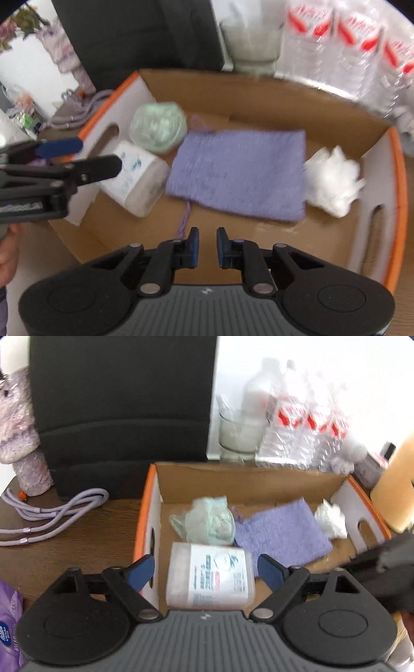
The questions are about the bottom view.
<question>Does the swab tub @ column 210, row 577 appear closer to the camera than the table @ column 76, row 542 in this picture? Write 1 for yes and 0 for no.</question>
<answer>1</answer>
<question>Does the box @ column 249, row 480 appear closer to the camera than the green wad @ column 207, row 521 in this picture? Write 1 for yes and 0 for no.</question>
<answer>0</answer>
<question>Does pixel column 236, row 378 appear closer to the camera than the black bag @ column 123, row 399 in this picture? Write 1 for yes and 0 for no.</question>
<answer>0</answer>
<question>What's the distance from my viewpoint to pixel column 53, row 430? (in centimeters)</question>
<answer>The z-distance from the camera to pixel column 53, row 430 is 20 cm.</answer>
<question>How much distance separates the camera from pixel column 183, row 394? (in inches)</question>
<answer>From the lens, pixel column 183, row 394 is about 8 in away.</answer>
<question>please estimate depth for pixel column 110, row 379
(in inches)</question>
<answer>The distance from the camera to pixel column 110, row 379 is 7 in.</answer>
